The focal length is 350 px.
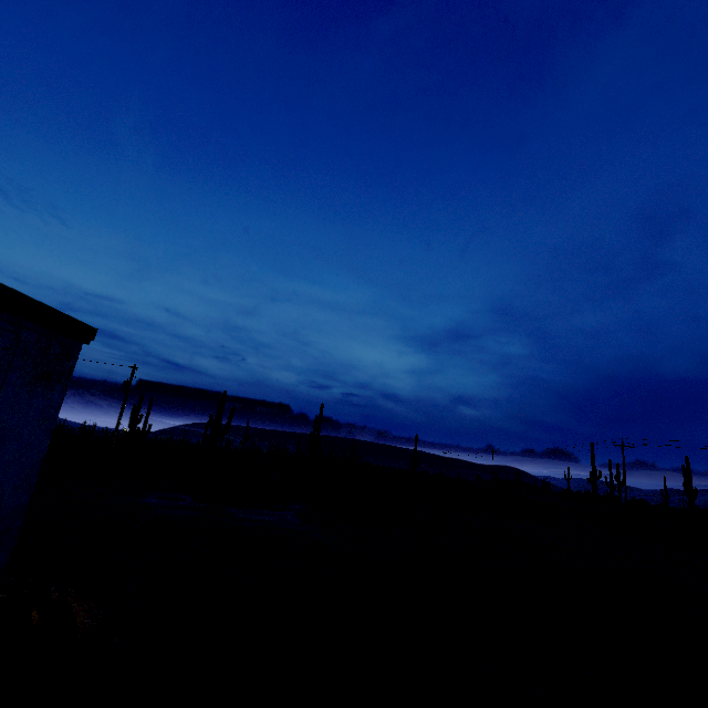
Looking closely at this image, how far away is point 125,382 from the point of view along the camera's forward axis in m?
27.5

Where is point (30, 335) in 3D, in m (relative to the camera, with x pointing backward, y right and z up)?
(-4.37, -4.00, 0.23)

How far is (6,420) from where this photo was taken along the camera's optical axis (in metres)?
4.20

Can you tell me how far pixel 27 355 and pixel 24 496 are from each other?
1.84 m

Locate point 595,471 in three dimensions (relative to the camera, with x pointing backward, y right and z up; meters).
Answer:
(-65.62, 44.81, -21.84)

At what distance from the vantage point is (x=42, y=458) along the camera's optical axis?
476 cm

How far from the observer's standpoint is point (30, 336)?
4375mm

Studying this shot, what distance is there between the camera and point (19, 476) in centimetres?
446

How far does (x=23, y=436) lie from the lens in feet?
14.6

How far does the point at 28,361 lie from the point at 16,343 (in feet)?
0.93

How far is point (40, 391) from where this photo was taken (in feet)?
15.1

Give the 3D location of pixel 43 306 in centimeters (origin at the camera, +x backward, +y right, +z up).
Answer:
(-441, -387, 59)

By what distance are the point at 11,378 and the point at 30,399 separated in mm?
399

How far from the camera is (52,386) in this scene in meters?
4.78

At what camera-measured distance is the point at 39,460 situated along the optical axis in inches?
186
